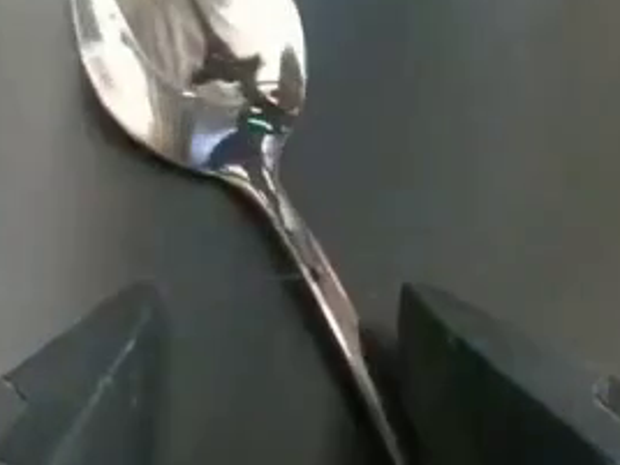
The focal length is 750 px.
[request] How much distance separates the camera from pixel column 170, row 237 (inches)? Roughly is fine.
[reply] 5
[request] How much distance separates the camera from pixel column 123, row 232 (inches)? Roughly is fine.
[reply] 5
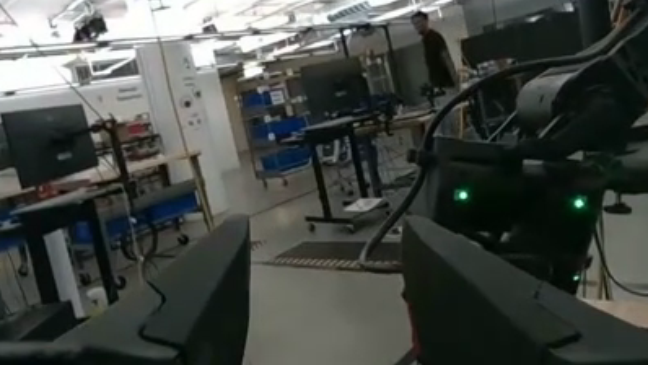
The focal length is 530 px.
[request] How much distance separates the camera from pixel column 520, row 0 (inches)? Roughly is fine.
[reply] 208
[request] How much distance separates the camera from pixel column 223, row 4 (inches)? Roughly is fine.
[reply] 214
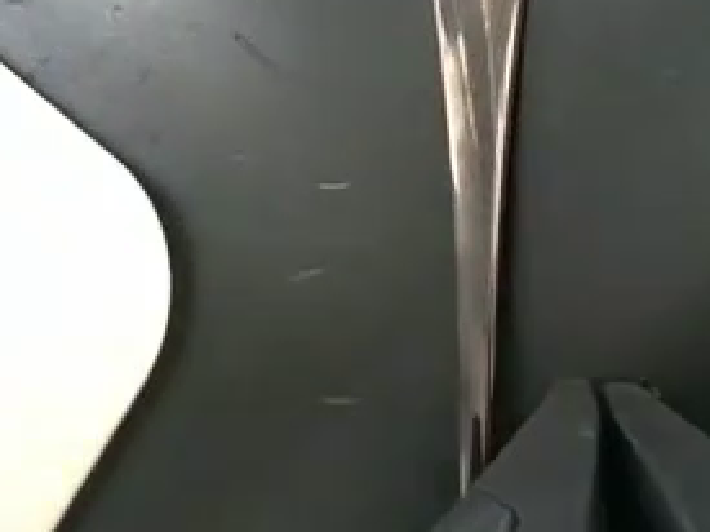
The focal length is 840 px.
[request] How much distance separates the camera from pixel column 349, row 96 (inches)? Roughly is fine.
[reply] 5
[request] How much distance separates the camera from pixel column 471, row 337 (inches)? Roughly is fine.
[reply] 4
